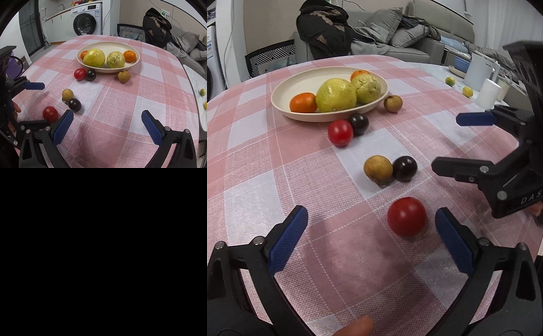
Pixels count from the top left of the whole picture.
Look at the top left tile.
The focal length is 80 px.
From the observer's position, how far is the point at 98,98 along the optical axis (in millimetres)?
162

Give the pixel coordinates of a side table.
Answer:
(195, 81)

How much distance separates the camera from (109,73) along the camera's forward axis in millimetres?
212

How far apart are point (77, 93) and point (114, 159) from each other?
14.6cm

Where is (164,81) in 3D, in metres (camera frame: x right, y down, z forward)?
(0.172, -0.010, 0.188)

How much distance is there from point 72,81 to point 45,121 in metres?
0.122

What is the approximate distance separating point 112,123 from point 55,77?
7.82 inches

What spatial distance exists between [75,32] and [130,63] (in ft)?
4.930

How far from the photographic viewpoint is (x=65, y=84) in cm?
19.2

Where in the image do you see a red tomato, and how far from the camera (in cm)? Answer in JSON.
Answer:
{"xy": [50, 114], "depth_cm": 11.2}

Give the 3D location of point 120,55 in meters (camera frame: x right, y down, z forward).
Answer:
(0.040, -0.066, 0.181)

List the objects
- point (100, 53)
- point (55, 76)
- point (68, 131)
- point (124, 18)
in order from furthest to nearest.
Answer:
point (124, 18), point (55, 76), point (100, 53), point (68, 131)

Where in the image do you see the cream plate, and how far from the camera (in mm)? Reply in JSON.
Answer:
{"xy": [137, 59], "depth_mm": 224}

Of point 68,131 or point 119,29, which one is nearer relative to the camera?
point 68,131

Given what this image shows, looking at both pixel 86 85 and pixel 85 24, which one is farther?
pixel 85 24

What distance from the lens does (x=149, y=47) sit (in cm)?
36.1

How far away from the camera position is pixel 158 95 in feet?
0.517

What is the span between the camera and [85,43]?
0.390 m

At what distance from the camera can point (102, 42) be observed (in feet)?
1.009

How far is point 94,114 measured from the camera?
13.8 cm
